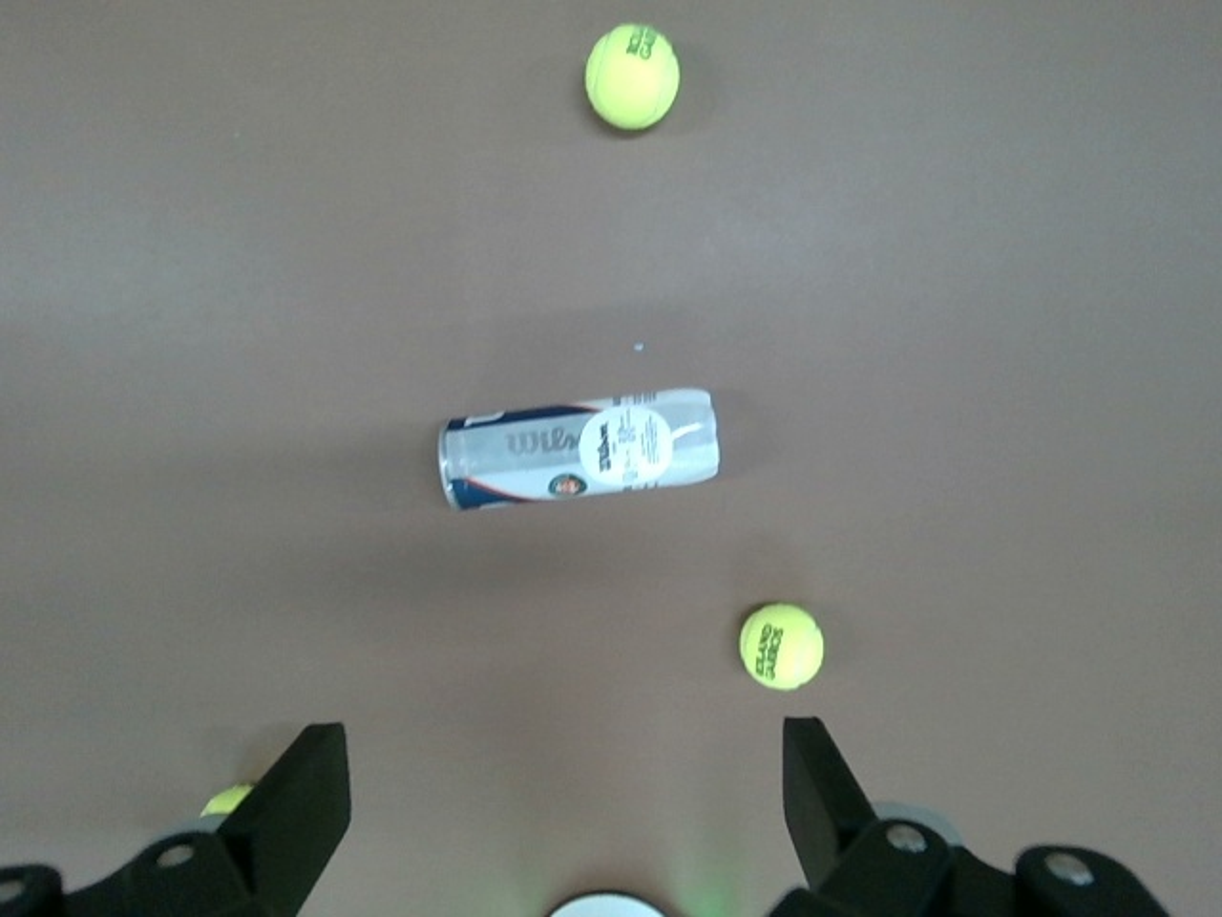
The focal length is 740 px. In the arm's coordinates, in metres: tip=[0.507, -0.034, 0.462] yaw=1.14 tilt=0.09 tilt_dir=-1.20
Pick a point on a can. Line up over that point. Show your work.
Can: pixel (646, 440)
Spot straight below the gripper: (628, 446)
Offset right in the image ≈ 0.013 m
Offset up in the image ≈ 0.005 m
Image right, in the arm's axes = (cos(yaw), sin(yaw)) = (cos(1.14), sin(1.14)) = (0.418, 0.909)
Image up, in the arm's axes = (-sin(yaw), cos(yaw)) = (-0.909, 0.418)
Move = offset right · image right + offset up · image up = 0.013 · (0.418, 0.909) + 0.005 · (-0.909, 0.418) = (0.001, 0.014) m
Goal = tip + move = (0.507, -0.034) + (0.001, 0.014) = (0.508, -0.020) m
Length of the move = √(0.001² + 0.014²) = 0.014 m
Lined up before moving (within 0.02 m)? 0.014 < 0.02, so yes
